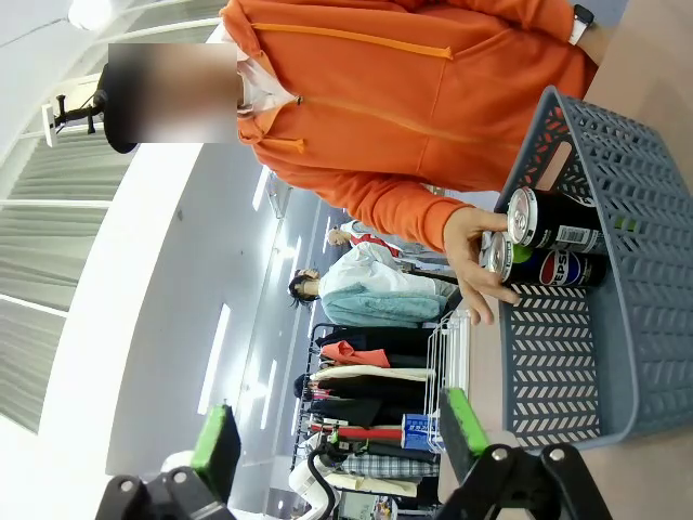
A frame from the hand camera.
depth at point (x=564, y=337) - 40.7 cm
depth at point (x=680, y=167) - 27.9 cm
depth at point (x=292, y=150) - 60.5 cm
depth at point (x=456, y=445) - 11.6 cm
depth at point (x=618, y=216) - 24.9 cm
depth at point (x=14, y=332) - 208.0 cm
